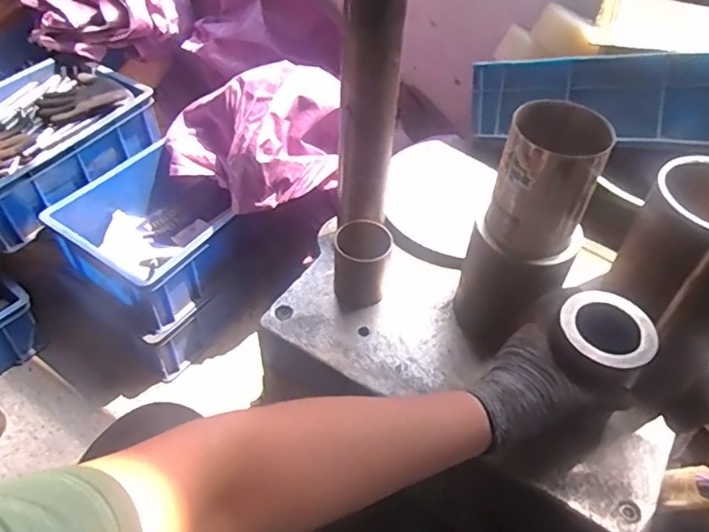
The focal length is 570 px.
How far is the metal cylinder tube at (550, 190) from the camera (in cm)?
56.9
